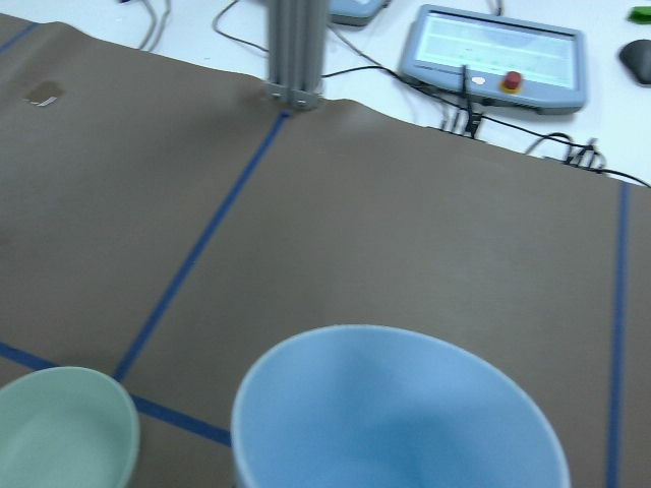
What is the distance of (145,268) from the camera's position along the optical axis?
16.90 inches

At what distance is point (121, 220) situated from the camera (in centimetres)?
46.0

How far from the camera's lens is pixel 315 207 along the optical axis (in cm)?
47.1

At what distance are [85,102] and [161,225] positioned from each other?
216 mm

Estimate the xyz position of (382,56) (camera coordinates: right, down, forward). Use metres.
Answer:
(0.095, -0.311, 0.783)

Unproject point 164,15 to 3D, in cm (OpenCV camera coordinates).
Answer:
(-27.9, -39.2, 80.9)

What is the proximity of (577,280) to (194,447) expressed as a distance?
0.36 metres

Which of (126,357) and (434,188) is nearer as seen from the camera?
(126,357)

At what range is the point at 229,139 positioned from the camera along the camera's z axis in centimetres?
52.2

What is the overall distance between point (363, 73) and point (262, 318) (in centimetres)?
49.4

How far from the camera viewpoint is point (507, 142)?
2.062 ft

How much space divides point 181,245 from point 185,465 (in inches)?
7.62

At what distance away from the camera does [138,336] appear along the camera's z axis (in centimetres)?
39.3

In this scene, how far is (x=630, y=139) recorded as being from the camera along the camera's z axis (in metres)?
0.67

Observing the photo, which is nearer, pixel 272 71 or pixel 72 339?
pixel 72 339

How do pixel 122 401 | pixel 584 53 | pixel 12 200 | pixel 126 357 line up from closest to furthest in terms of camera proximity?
pixel 122 401 < pixel 126 357 < pixel 12 200 < pixel 584 53

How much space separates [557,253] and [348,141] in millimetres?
243

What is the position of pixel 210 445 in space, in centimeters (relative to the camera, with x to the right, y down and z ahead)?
(-8.5, 14.9, 34.4)

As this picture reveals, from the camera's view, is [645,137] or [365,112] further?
[645,137]

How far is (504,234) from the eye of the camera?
1.498 feet

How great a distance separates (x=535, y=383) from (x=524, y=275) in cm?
10.1

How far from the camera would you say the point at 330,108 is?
21.73 inches

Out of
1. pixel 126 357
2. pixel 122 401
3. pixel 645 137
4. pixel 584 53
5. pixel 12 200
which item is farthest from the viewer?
pixel 584 53
